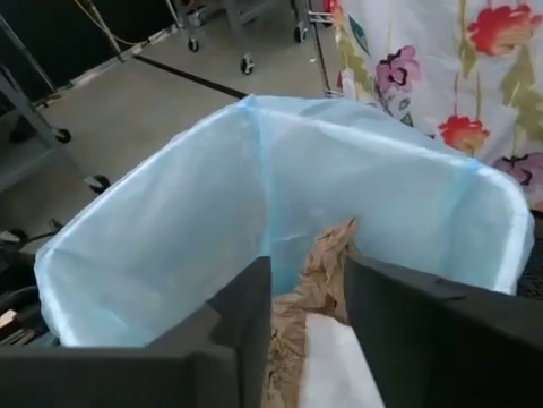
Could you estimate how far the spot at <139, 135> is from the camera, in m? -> 2.792 meters
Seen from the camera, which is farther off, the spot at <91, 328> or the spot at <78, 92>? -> the spot at <78, 92>
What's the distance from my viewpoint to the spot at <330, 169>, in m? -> 0.230 meters
